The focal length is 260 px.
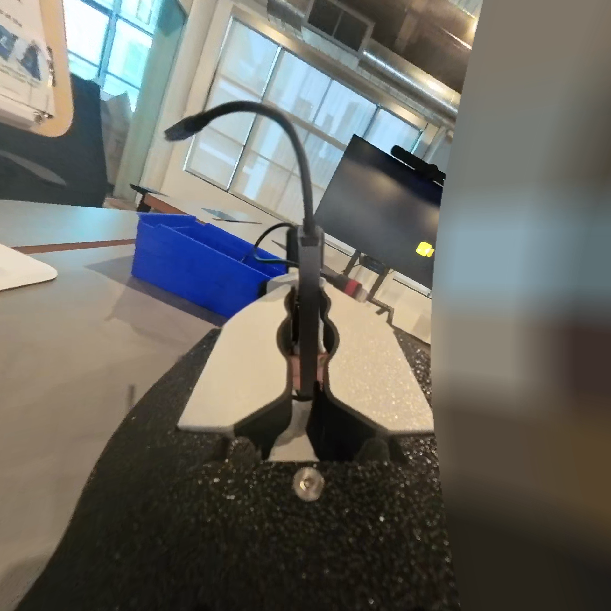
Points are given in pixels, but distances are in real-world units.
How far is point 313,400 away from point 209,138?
456.6 cm

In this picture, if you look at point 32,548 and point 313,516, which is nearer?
point 313,516

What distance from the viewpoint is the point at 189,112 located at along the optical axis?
142.90 inches

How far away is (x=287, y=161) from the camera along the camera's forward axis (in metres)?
3.860

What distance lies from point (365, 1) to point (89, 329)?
4.015 meters

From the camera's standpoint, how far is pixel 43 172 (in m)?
0.671

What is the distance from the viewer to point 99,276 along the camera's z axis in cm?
37.3

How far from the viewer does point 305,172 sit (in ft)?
0.327

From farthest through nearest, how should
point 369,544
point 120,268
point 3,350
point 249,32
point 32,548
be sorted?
point 249,32 > point 120,268 > point 3,350 > point 32,548 > point 369,544

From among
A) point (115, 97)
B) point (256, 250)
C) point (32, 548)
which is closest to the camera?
point (32, 548)

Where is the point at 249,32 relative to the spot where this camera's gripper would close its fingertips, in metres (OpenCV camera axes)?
(-0.753, -3.644, 3.288)

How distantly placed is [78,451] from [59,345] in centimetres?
11.8

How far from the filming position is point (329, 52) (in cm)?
287.8

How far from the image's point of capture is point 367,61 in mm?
2854

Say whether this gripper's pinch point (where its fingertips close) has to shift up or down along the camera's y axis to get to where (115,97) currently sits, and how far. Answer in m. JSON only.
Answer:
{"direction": "up", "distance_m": 2.496}

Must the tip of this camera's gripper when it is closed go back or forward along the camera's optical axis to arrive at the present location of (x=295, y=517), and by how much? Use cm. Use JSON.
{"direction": "back", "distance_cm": 9.9}

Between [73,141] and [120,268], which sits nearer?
[120,268]

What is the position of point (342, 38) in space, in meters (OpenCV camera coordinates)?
(0.387, -2.805, 2.698)

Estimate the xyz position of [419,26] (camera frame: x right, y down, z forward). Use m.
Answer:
(1.136, -2.783, 2.561)

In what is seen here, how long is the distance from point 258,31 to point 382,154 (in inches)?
104.29

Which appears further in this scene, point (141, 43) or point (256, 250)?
point (141, 43)

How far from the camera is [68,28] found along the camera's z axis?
11.309 ft

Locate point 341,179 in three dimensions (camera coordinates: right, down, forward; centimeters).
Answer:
(37.5, -129.5, 263.8)

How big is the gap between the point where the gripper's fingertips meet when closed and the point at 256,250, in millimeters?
422

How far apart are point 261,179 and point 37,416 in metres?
4.288

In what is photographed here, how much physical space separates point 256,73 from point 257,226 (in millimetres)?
3471

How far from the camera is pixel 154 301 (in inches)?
15.05
